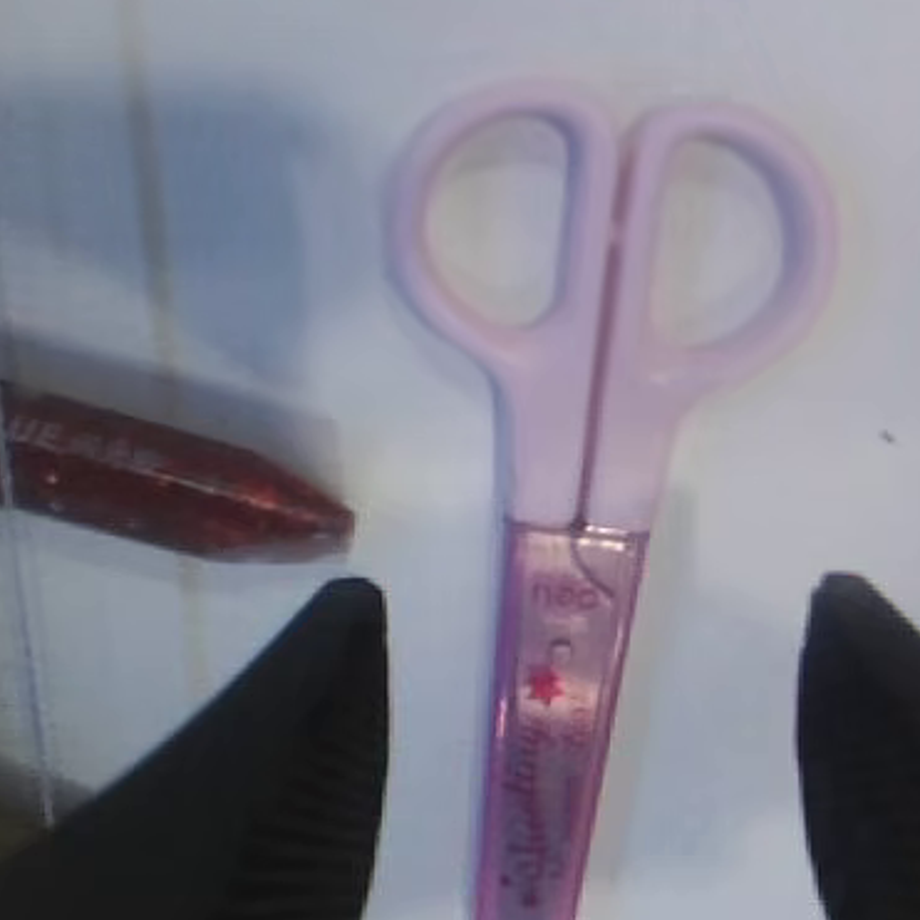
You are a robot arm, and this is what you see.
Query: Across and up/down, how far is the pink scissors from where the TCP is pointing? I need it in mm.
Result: right 1, then up 13
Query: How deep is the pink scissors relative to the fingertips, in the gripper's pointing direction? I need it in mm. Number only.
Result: 37
